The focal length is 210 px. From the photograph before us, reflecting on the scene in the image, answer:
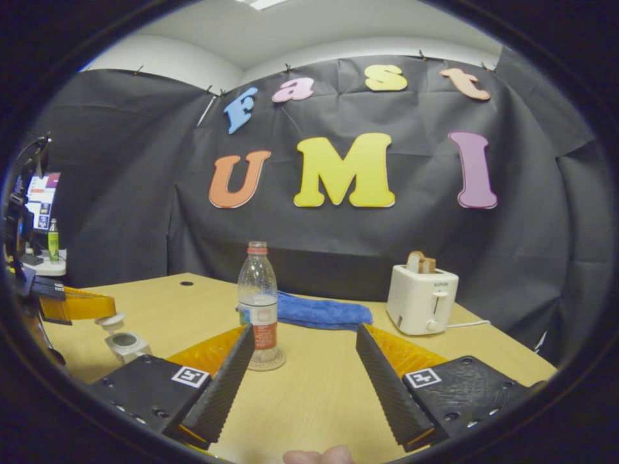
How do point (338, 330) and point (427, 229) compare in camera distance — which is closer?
point (338, 330)

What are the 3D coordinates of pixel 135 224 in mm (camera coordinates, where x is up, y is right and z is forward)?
(71, -870, 803)

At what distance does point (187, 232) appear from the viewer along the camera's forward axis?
3.153 feet

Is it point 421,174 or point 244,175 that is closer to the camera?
point 421,174

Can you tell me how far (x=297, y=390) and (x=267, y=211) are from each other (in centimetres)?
71.9

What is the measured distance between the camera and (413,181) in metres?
0.652

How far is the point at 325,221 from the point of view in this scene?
756 millimetres

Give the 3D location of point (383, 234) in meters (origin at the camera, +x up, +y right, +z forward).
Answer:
(-0.004, 0.249, 0.680)

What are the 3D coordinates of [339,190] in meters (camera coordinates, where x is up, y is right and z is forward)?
(0.172, 0.108, 0.750)

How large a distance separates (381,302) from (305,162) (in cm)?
65.7

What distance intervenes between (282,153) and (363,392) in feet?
2.990

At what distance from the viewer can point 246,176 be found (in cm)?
87.2

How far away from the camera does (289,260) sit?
2.577ft

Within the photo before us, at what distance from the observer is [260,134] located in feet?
2.904

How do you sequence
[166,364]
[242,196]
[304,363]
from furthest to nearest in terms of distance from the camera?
[242,196], [304,363], [166,364]

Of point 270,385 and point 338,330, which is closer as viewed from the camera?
point 270,385

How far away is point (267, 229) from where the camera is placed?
0.822m

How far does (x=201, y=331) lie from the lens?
36.6 cm

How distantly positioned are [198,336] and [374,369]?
39.9 cm

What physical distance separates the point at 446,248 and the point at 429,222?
0.114m

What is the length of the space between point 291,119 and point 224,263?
0.793m

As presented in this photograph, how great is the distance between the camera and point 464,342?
1.028 feet

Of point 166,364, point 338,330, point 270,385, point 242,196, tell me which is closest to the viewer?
point 166,364
